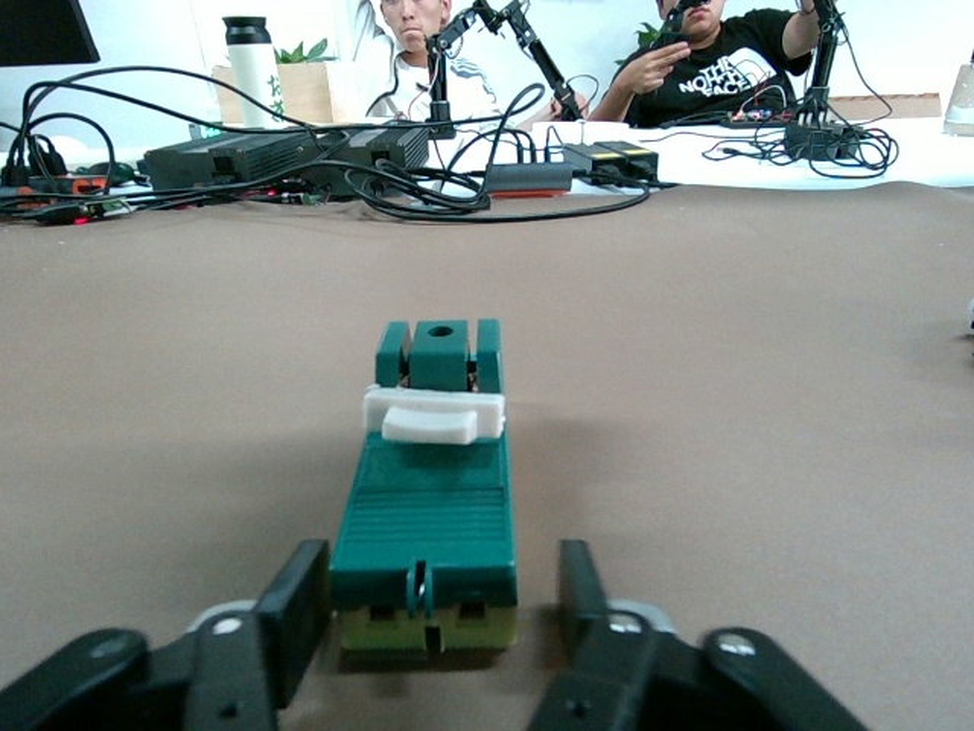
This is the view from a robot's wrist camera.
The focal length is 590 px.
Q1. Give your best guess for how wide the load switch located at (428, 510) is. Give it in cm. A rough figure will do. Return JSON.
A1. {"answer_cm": 4}

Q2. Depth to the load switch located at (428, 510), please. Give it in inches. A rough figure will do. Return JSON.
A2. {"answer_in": 6}

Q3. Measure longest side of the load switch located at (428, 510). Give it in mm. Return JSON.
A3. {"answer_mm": 97}

